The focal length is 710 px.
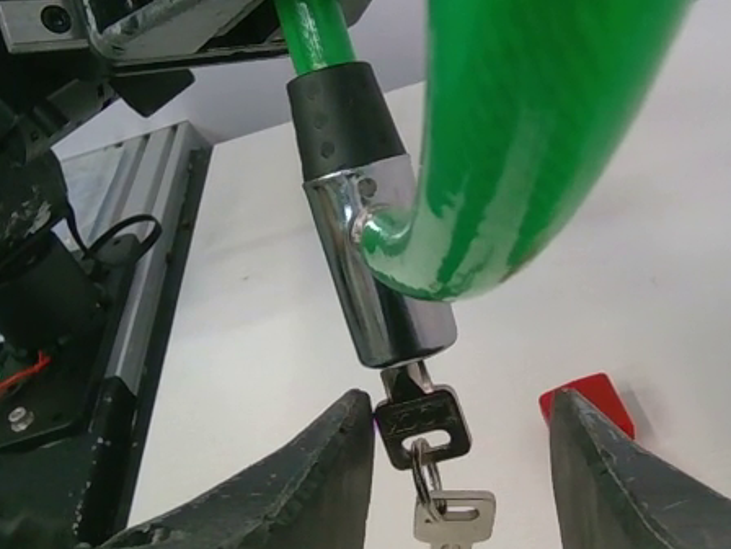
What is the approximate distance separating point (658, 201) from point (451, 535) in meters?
0.333

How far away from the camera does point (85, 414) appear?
1.371 ft

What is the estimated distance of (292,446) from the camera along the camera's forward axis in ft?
0.341

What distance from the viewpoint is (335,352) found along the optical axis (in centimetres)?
40.3

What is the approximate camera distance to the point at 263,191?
581mm

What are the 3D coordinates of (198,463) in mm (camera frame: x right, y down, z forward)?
(-84, 97, 371)

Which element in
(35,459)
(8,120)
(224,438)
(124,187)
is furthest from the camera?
(124,187)

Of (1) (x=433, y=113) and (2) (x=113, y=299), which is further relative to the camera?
(2) (x=113, y=299)

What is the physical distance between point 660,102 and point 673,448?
0.311 meters

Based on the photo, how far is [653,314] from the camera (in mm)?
345

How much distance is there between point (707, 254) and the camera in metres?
0.365

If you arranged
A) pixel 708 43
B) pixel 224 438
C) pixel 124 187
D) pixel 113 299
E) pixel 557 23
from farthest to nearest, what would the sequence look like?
pixel 124 187 > pixel 708 43 > pixel 113 299 > pixel 224 438 > pixel 557 23

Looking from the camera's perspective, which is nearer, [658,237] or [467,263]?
[467,263]

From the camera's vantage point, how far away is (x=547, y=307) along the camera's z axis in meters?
0.375

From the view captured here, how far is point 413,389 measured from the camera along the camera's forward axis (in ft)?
0.454

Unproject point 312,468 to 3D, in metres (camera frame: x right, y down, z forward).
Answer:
(-0.007, 0.026, 0.095)

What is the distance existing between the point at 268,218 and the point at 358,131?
1.385 feet

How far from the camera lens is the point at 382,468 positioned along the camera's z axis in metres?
0.328

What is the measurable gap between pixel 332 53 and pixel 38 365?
0.394m

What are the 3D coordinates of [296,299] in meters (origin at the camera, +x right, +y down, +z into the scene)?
(-0.042, 0.016, 0.454)

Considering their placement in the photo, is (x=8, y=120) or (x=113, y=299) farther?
(x=113, y=299)

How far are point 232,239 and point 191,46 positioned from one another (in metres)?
0.382

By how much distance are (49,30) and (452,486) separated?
235 mm
